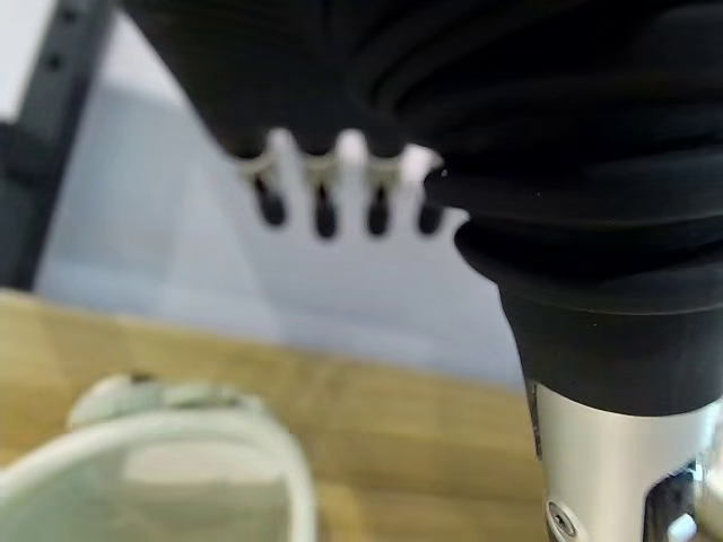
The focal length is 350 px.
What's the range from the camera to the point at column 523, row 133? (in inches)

It's roughly 2.4 inches from the lens.

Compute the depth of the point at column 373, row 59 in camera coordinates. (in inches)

Roughly 2.5 inches.

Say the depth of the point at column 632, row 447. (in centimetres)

8.8 centimetres or so.

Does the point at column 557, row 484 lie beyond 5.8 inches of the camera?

nope

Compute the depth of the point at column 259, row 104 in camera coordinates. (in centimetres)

Roughly 8.7 centimetres from the viewpoint.

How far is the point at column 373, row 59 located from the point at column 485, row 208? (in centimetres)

Around 3.4 centimetres.

